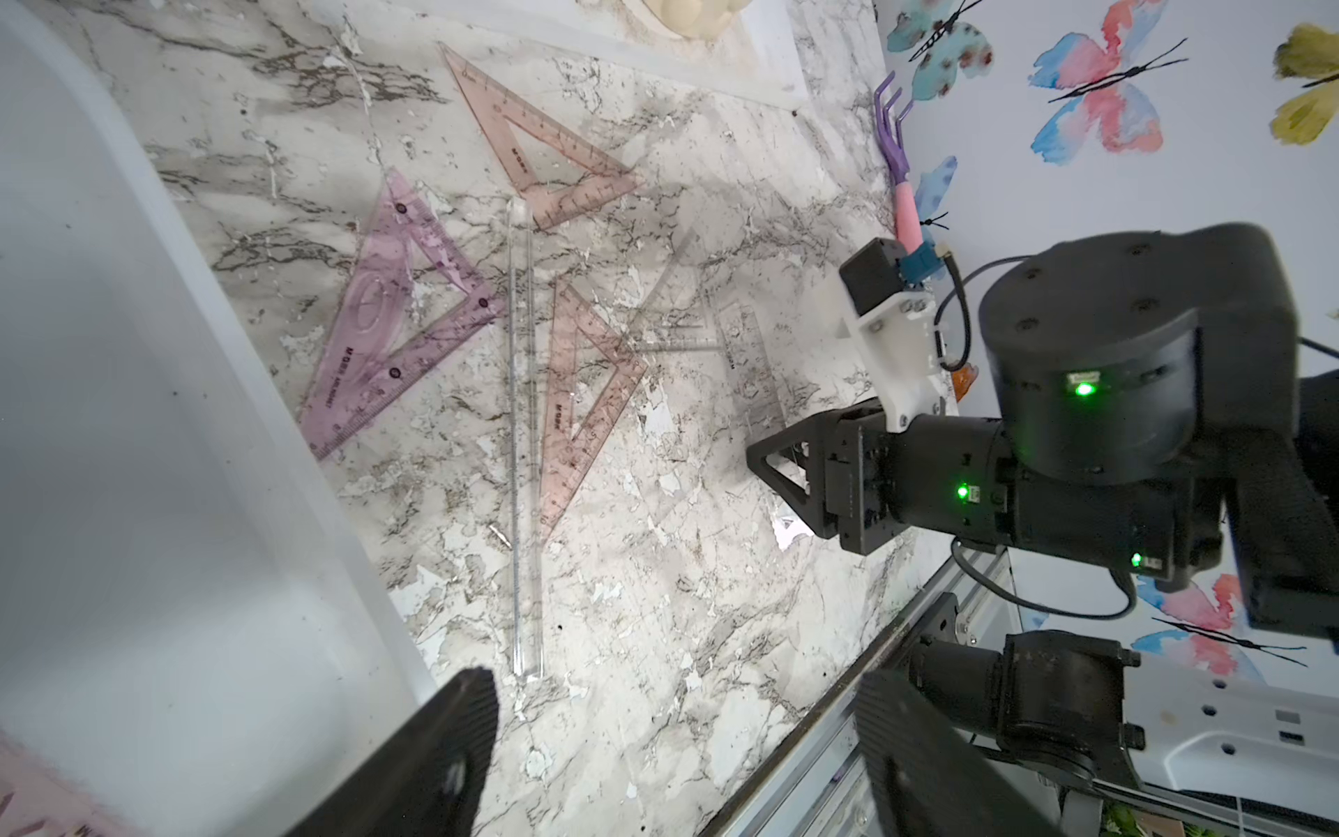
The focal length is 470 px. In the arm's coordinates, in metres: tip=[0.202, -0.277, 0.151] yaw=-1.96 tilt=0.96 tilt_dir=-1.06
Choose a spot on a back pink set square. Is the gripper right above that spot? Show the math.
Back pink set square: at (540, 144)
Where the gripper would land: (456, 615)
Offset right in the picture ≈ 0.018 m
Offset up in the picture ≈ 0.224 m
Picture right, in the arm's axes = (cos(yaw), sin(yaw)) = (cos(-1.96), sin(-1.96)) = (-0.379, -0.925)
Picture up, in the arm's axes = (-sin(yaw), cos(yaw)) = (0.925, -0.379)
Move = offset right × picture right + offset up × picture up = 0.018 × (-0.379, -0.925) + 0.224 × (0.925, -0.379) = (0.200, -0.102) m
Goal = tip + move = (0.202, -0.277) + (0.200, -0.102) = (0.402, -0.379) m
Length of the move = √(0.200² + (-0.102)²) = 0.225 m
Lined up (within 0.02 m)? 0.225 ≥ 0.02, so no
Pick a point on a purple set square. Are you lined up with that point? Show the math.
Purple set square: at (406, 319)
Where the gripper would land: (456, 615)
Offset right in the picture ≈ -0.032 m
Offset up in the picture ≈ 0.115 m
Picture right, in the arm's axes = (cos(yaw), sin(yaw)) = (cos(-1.96), sin(-1.96)) = (-0.379, -0.925)
Picture up, in the arm's axes = (-sin(yaw), cos(yaw)) = (0.925, -0.379)
Move = offset right × picture right + offset up × picture up = -0.032 × (-0.379, -0.925) + 0.115 × (0.925, -0.379) = (0.119, -0.014) m
Goal = tip + move = (0.202, -0.277) + (0.119, -0.014) = (0.321, -0.291) m
Length of the move = √(0.119² + (-0.014)²) = 0.120 m
Lined up (within 0.02 m)? 0.120 ≥ 0.02, so no
